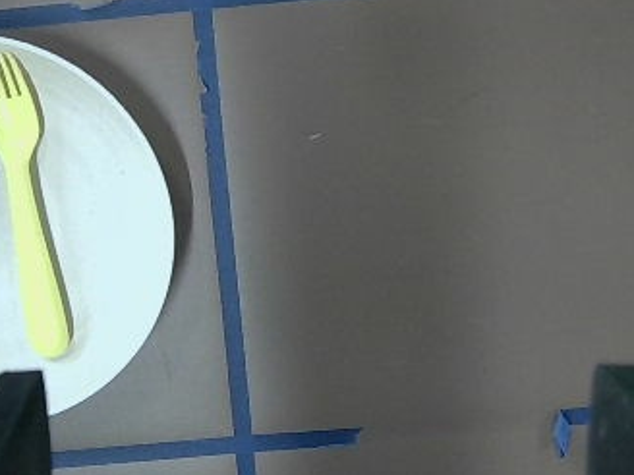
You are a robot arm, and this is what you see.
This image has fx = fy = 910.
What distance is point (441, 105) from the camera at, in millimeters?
454 millimeters, roughly.
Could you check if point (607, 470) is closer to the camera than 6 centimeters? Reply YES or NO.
NO
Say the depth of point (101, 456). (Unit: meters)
Maybe 0.50 meters.
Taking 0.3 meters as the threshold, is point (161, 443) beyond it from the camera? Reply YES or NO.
YES
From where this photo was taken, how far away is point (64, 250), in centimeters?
It's about 46 centimeters away.
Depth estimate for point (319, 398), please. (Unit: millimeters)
I'd say 490 millimeters.
